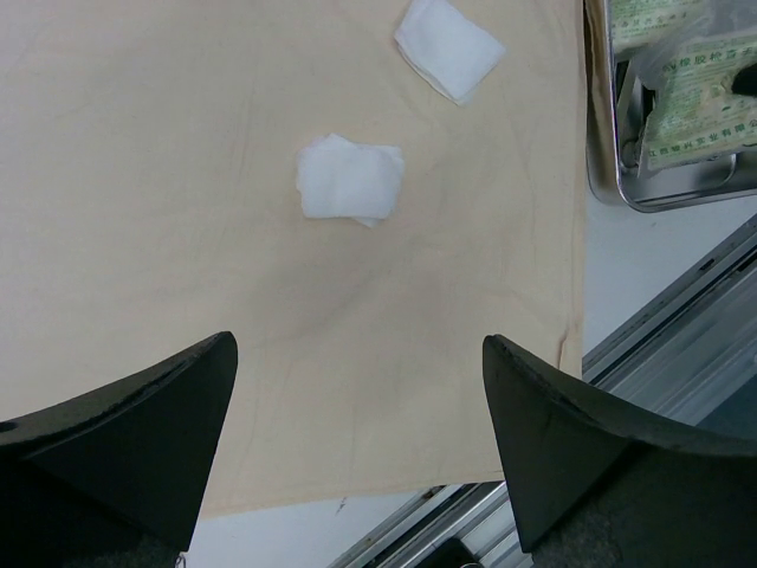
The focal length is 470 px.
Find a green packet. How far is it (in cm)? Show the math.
Position in the image: (698, 123)
Edges: (699, 39), (699, 161)
Size in pixels = 161 - 39 = 122 px
Physical size ~ 8.3 cm
Depth = focal length * physical size / size in pixels = 470 * 8.3 / 122 = 32.0 cm
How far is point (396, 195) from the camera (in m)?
0.356
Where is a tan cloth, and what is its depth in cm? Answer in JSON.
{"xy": [156, 118], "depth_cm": 32.2}
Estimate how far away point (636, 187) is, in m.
0.382
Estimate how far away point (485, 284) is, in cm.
37.7
